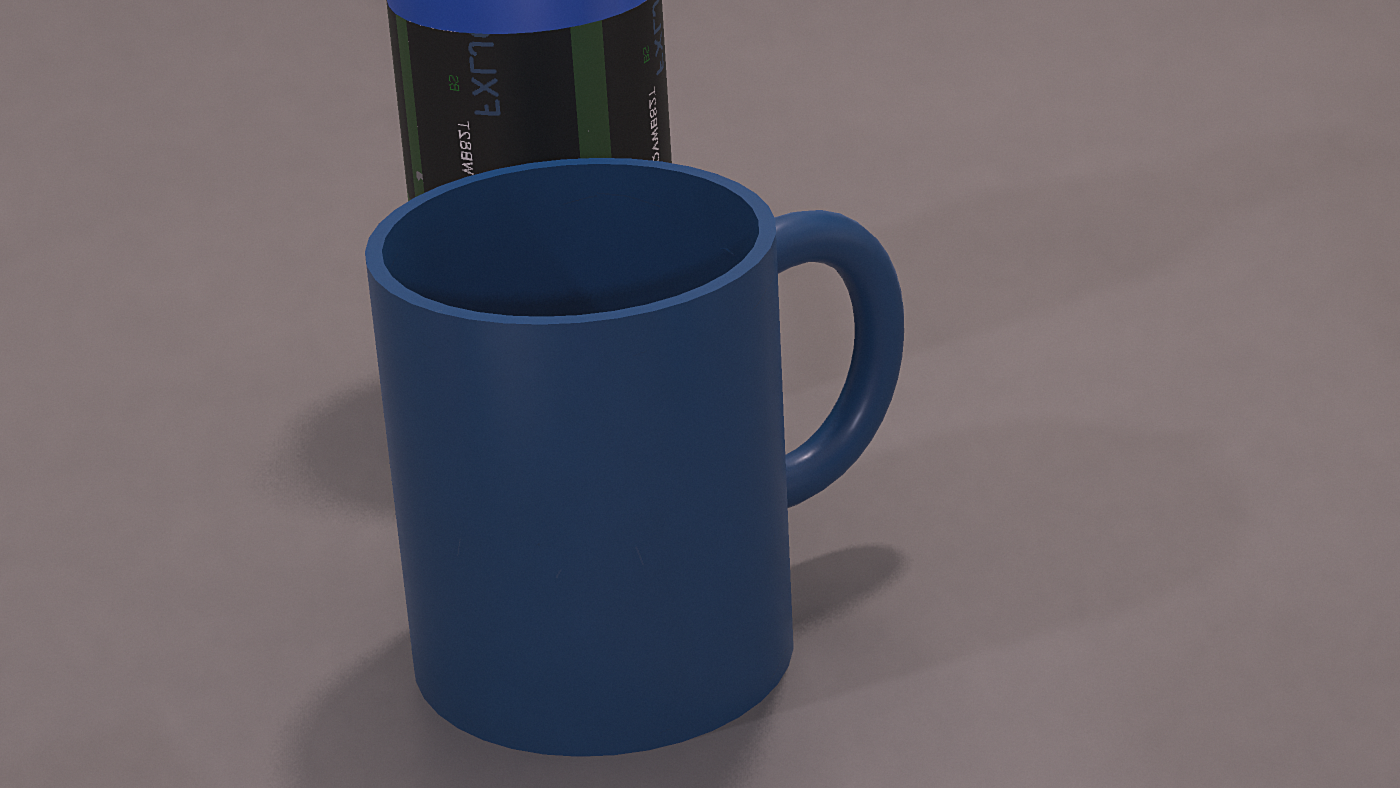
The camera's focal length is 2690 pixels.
Question: Could you check if the mug at (606, 442) is closer to the camera than 70 cm? Reply YES or NO.
Answer: YES.

Question: Is the camera closer to the spot at pixel (1078, 21) than to the spot at pixel (186, 569)? Reply YES or NO.
Answer: NO.

Question: How far does the spot at pixel (675, 276) lie from the point of view of this shot? I need it in cm.
Answer: 51.0 cm.

